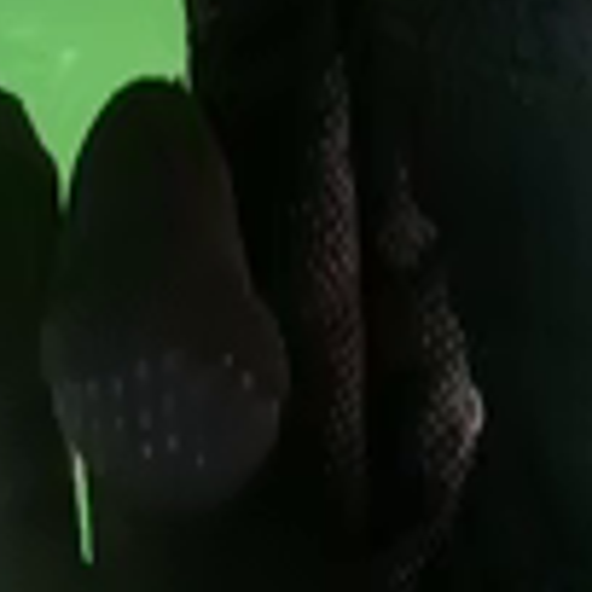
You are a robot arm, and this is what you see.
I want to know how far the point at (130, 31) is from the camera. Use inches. 43.4 in.
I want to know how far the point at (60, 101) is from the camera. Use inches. 41.9 in.
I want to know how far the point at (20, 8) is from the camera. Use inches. 39.2 in.
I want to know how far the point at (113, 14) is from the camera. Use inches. 42.4 in.
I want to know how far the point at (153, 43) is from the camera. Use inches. 44.4 in.
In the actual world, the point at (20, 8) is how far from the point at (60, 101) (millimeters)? 110 mm.
